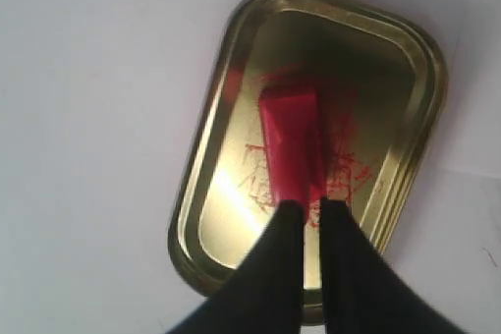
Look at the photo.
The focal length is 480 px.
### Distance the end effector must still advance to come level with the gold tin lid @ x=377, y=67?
7.9 cm

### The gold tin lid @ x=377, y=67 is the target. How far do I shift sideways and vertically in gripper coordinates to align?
Right: 2.6 cm, up: 2.1 cm

